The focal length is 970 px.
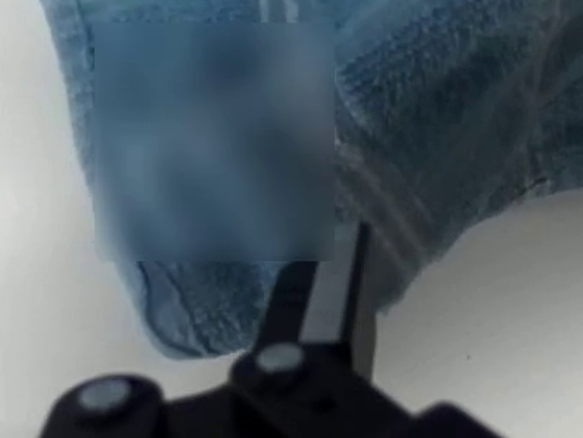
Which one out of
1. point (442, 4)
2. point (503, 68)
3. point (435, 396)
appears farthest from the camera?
point (435, 396)

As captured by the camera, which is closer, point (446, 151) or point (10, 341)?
point (446, 151)

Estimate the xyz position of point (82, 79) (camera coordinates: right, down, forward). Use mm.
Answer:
(-46, -31, 223)

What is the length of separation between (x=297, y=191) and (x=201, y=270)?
2.8 cm

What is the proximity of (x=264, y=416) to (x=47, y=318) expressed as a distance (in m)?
0.229

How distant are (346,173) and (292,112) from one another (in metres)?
0.016

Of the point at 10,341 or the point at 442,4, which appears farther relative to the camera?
the point at 10,341

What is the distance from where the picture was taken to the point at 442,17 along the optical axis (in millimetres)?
184

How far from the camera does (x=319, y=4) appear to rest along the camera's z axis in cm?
22.5

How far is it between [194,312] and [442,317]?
0.159m

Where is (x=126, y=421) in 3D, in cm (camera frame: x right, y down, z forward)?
(-1.7, 2.2, 11.0)

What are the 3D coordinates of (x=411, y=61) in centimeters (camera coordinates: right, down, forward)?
(2.4, -3.1, 18.6)

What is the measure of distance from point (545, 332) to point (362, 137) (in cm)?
19.8

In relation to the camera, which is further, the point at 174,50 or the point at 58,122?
the point at 58,122

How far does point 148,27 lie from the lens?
0.225 metres

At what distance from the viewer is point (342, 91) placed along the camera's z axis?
18.7 cm

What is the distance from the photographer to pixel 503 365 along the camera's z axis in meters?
0.370

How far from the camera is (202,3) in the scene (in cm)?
22.9

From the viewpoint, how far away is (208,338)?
20.9 cm

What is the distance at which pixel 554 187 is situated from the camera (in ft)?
0.988

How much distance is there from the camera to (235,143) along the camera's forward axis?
0.635 feet

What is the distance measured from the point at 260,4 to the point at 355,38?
0.046 metres

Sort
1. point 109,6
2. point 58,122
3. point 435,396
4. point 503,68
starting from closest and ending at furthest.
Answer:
1. point 503,68
2. point 109,6
3. point 58,122
4. point 435,396
